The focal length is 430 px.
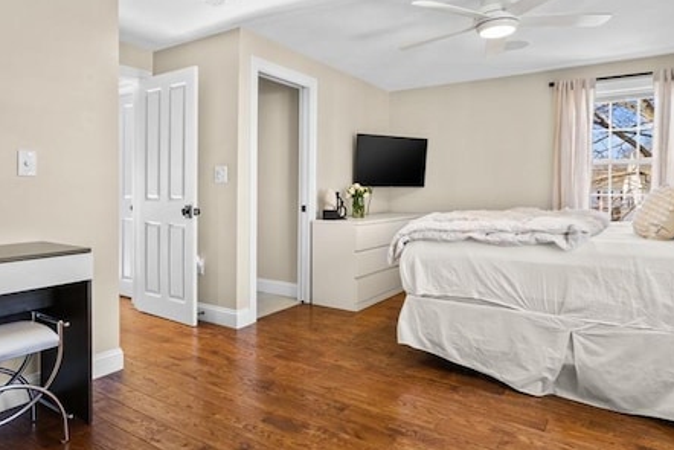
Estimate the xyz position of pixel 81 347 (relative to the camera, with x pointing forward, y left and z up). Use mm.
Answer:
(2036, 1187, -561)

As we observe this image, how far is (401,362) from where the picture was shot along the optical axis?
281 cm

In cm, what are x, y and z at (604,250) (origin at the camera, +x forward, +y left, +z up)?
(226, -136, -13)

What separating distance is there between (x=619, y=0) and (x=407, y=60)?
180 centimetres

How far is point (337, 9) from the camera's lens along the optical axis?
2.96 metres

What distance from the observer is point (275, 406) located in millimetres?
2209

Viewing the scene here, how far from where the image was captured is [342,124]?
4.61 meters

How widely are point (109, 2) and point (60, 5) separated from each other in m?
0.28

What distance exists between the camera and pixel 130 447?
1.85m

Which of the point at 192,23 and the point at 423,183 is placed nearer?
the point at 192,23

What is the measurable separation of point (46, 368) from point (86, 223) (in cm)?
76

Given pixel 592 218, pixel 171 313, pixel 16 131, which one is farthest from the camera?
pixel 171 313

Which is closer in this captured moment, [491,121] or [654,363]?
[654,363]

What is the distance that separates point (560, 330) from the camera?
7.64ft

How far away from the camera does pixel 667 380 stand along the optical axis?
2.12m

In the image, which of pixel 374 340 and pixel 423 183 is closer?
pixel 374 340

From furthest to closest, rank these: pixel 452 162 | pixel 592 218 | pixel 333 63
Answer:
pixel 452 162
pixel 333 63
pixel 592 218

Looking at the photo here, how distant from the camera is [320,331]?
11.1ft

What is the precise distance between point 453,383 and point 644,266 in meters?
1.14

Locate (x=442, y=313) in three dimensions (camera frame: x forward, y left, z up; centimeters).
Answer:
(264, -63, -52)

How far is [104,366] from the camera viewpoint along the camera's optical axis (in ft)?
8.35

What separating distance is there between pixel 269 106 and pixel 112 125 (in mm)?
2179

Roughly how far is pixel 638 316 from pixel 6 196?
10.2 feet
